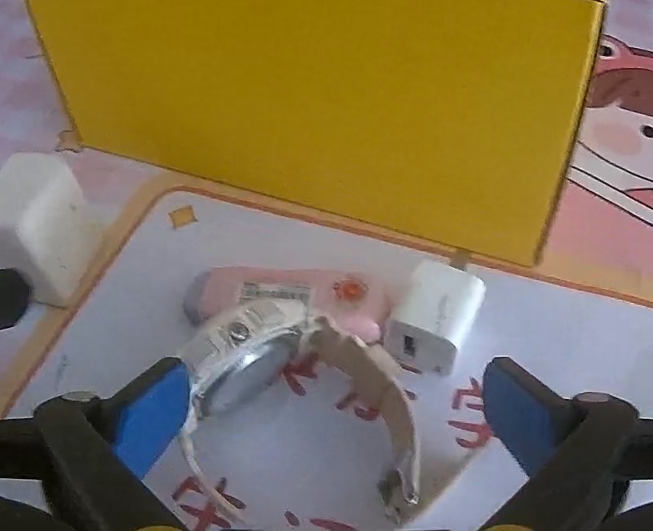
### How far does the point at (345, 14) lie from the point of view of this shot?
17.5 centimetres

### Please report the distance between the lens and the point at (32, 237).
20.2 centimetres

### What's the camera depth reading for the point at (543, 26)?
15.3 centimetres

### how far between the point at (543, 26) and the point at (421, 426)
13.2 centimetres

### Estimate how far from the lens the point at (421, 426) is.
19.4 centimetres

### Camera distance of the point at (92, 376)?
21.2 centimetres

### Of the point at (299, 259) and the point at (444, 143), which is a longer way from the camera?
the point at (299, 259)

